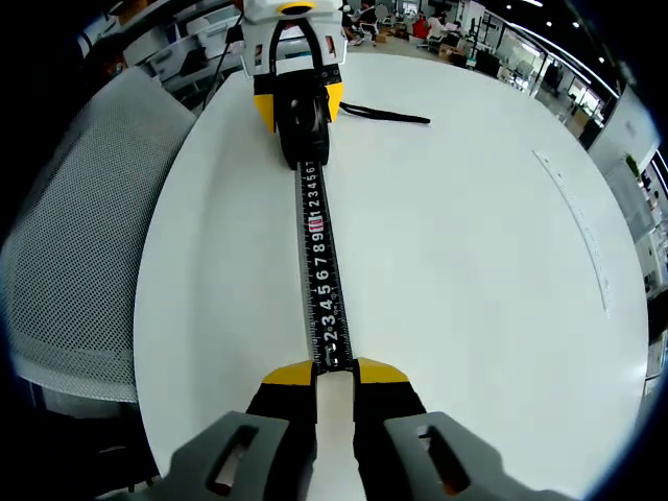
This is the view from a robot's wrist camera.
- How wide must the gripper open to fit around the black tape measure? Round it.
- 0.02 m.
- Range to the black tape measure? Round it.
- 0.13 m.
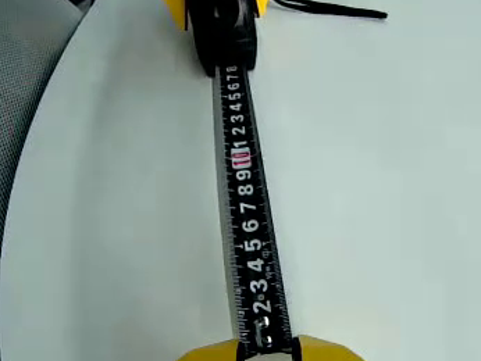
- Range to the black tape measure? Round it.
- 0.14 m.
